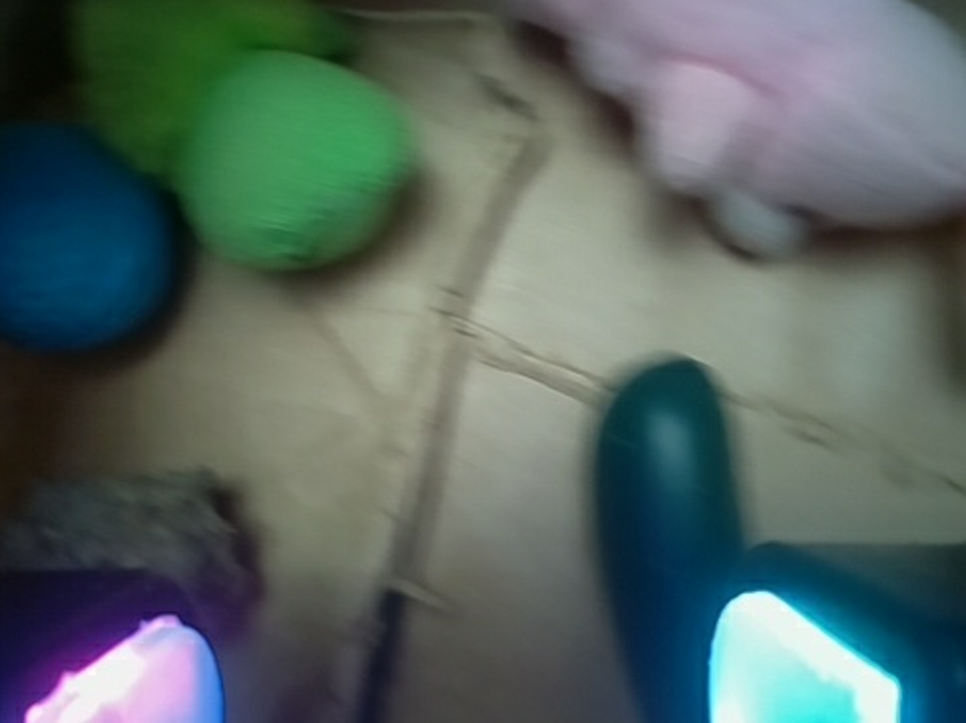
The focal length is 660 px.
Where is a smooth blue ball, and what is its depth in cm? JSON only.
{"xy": [52, 247], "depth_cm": 10.4}
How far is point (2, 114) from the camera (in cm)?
12.1
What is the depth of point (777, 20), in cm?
8.4
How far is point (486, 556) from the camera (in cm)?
11.6
